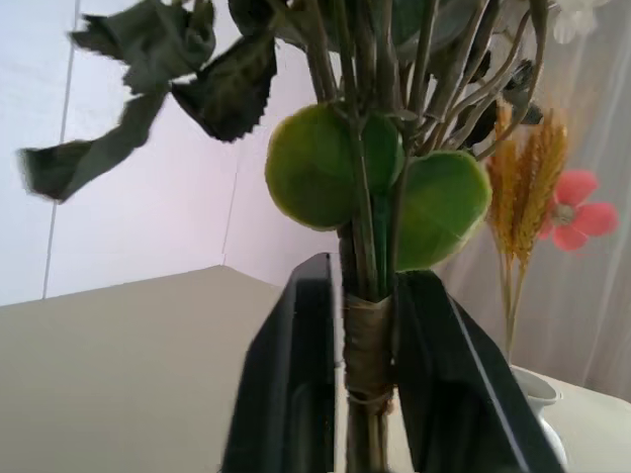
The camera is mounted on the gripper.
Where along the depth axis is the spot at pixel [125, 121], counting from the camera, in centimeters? 9.9 cm
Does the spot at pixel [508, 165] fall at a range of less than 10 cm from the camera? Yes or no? no
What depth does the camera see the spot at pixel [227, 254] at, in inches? 37.1 in
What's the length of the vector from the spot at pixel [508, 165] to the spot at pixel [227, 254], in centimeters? 78.4 cm
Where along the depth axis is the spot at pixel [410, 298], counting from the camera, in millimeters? 79 mm
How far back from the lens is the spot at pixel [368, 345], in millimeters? 85 mm
